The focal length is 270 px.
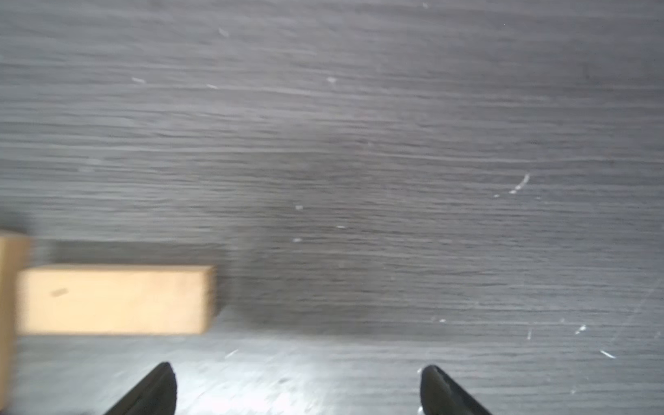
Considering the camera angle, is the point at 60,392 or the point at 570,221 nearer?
the point at 60,392

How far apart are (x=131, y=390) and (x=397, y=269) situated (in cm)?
11.1

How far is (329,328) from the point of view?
12.6 cm

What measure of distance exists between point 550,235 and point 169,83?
0.629ft

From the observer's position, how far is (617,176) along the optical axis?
0.15 m

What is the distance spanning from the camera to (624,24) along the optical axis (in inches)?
5.99

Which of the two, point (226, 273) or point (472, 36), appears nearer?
point (226, 273)

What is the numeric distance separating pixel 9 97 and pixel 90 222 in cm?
6.3

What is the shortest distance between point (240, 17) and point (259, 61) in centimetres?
2.1

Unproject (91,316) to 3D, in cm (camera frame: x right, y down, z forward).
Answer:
(-10.0, 4.2, 10.0)

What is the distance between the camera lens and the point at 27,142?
0.359 feet

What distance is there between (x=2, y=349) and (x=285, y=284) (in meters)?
0.13

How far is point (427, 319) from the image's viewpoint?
0.438 ft

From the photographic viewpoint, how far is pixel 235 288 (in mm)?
121

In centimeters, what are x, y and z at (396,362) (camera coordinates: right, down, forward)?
(2.9, 6.9, 13.0)

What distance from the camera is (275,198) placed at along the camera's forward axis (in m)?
0.12

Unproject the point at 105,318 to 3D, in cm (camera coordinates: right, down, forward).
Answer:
(-9.4, 4.3, 10.1)

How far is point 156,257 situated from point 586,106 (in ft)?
0.70

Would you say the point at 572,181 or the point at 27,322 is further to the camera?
the point at 572,181

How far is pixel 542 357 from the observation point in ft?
0.46

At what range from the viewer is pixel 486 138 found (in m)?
0.14
